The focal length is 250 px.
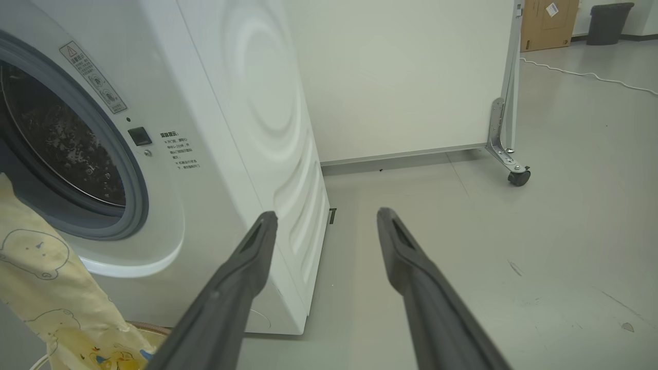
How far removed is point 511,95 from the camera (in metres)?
0.74

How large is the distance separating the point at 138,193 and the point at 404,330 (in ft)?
1.70

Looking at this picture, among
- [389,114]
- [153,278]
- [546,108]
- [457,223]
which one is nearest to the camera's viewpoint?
[153,278]

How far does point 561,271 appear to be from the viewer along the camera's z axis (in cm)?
50.1

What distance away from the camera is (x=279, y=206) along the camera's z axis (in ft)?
1.44

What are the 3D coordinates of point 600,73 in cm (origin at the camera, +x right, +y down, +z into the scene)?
(137.0, -53.2, 116.9)

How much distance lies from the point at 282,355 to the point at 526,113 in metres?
1.26

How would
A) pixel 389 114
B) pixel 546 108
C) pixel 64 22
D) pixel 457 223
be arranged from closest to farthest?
pixel 64 22
pixel 457 223
pixel 389 114
pixel 546 108

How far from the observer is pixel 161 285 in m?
0.44

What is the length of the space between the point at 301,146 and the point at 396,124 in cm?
37.2

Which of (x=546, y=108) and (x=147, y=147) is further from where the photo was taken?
(x=546, y=108)

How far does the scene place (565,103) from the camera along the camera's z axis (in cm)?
103.1

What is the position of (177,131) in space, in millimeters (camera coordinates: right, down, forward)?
(-161, -52, 264)

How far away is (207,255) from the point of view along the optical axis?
0.37 meters

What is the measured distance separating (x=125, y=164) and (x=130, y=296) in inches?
12.84

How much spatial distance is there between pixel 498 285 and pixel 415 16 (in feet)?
2.20

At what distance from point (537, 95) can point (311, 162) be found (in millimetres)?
1209

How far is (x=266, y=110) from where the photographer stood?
41.2 cm

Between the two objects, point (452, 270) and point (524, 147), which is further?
point (524, 147)

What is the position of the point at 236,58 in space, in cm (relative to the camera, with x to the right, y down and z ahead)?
(-12.3, -16.4, 33.3)

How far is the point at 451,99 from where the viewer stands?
74.7 centimetres

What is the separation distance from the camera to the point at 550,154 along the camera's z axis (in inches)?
31.54

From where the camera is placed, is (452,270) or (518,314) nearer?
(518,314)
